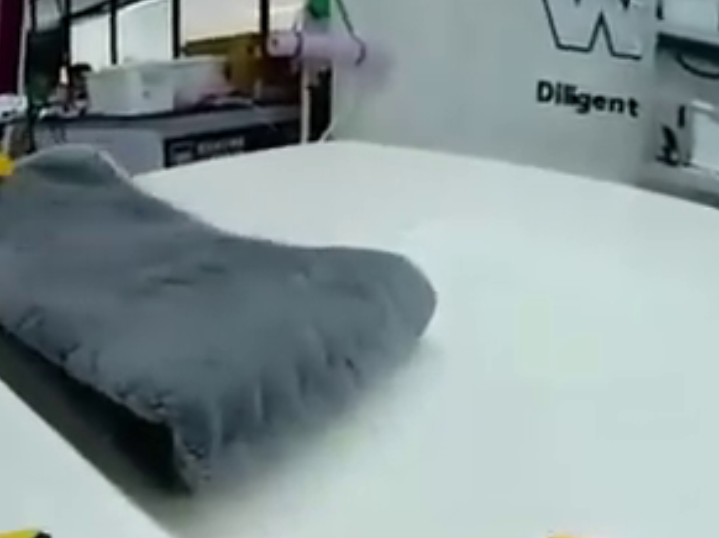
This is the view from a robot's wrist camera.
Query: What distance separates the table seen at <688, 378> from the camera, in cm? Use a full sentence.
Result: The distance between the lens and the table seen at <688, 378> is 27.2 centimetres.
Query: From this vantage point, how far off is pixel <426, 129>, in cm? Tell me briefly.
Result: The z-distance from the camera to pixel <426, 129> is 274.7 centimetres.
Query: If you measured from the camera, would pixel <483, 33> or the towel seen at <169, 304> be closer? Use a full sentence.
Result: Between pixel <483, 33> and the towel seen at <169, 304>, the one that comes first in depth is the towel seen at <169, 304>.
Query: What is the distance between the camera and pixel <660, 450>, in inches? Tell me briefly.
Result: The camera is separated from pixel <660, 450> by 8.3 inches.
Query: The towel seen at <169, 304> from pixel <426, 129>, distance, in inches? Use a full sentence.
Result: As the crow flies, the towel seen at <169, 304> to pixel <426, 129> is 105.3 inches.
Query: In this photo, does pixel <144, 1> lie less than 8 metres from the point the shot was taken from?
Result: yep
